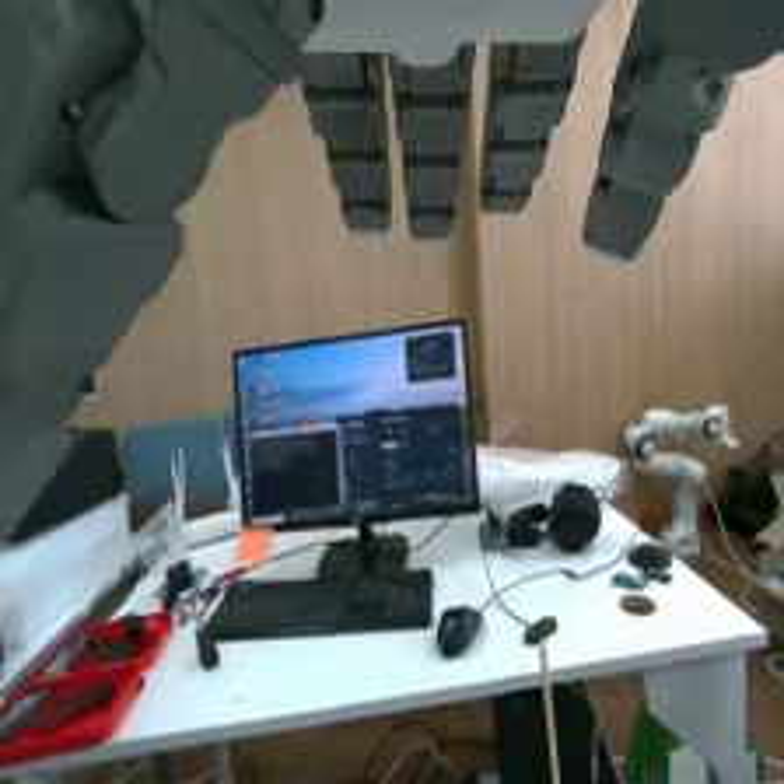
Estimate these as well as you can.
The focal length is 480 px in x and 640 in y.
(1) Pick the farther one: the monitor or the black keyboard.
A) the black keyboard
B) the monitor
Solution: B) the monitor
(2) What is the distance between the camera and the mouse?
A) 1274 millimetres
B) 3297 millimetres
C) 2050 millimetres
D) 792 millimetres
Solution: D) 792 millimetres
(3) In the actual world, the monitor at (369, 428) is how far from the mouse at (460, 628)?
A) 409 millimetres
B) 266 millimetres
Solution: A) 409 millimetres
(4) Along its longest axis, how long is the monitor?
A) 289 millimetres
B) 157 millimetres
C) 531 millimetres
Solution: C) 531 millimetres
